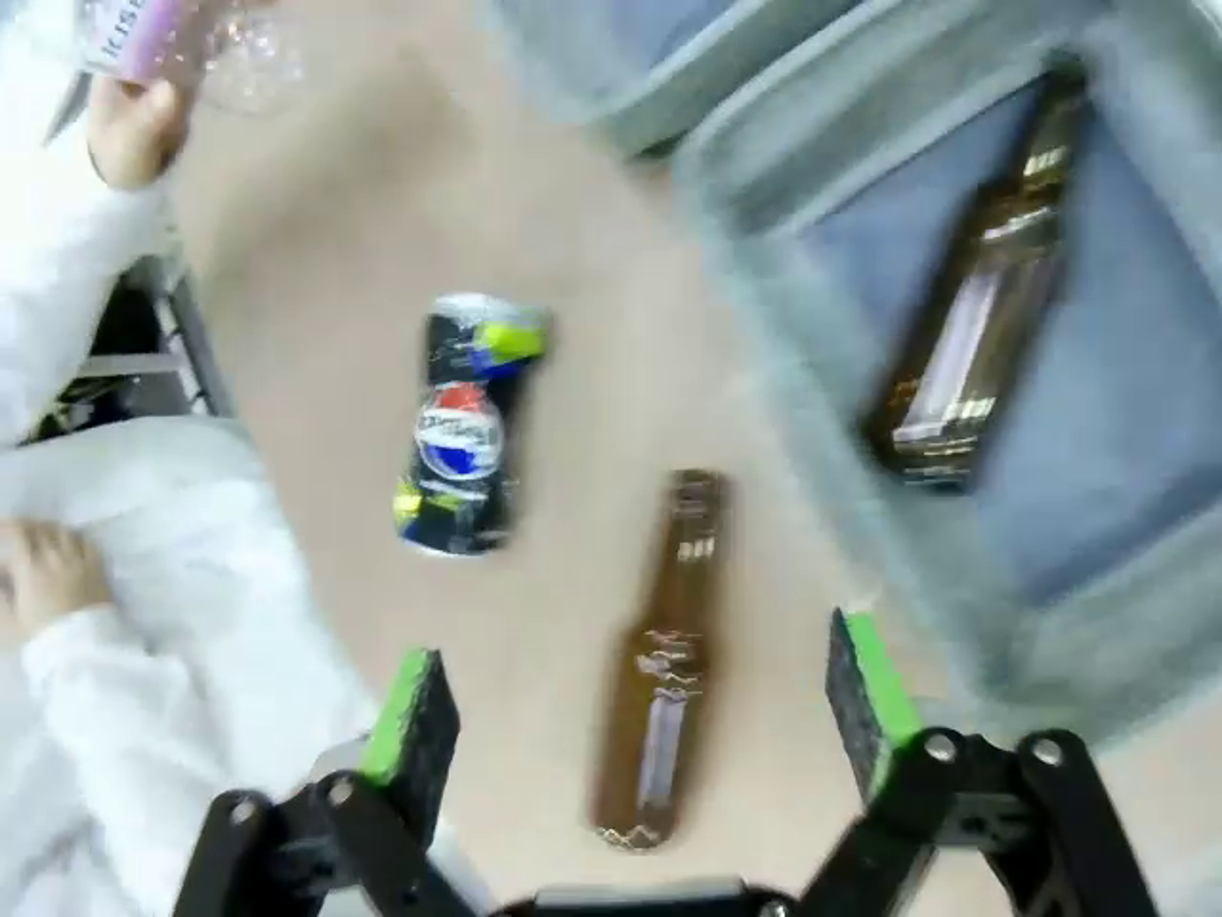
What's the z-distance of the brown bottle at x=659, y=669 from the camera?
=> Approximately 0.307m.
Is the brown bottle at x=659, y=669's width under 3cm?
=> no
